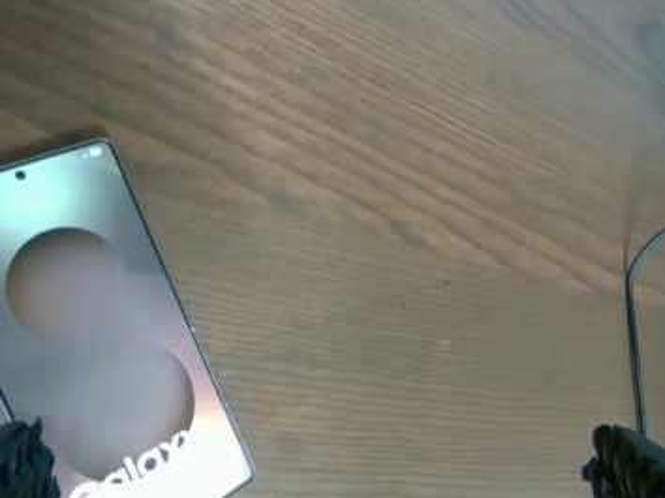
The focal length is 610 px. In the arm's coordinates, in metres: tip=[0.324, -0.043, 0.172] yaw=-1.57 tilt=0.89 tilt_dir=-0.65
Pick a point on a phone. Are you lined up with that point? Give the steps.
Phone: pixel (36, 235)
Spot straight below the gripper: (59, 406)
Error right in the image ≈ -0.015 m
Error up in the image ≈ 0.064 m
Image right, in the arm's axes = (cos(yaw), sin(yaw)) = (cos(-1.57), sin(-1.57)) = (0.001, -1.000)
Image up, in the arm's axes = (-sin(yaw), cos(yaw)) = (1.000, 0.001)
Move = error right × image right + error up × image up = -0.015 × (0.001, -1.000) + 0.064 × (1.000, 0.001) = (0.064, 0.015) m
Target = tip + move = (0.324, -0.043) + (0.064, 0.015) = (0.388, -0.028) m
Distance to move = √(0.064² + 0.015²) = 0.066 m
Lined up (within 0.02 m)? 0.066 ≥ 0.02, so no
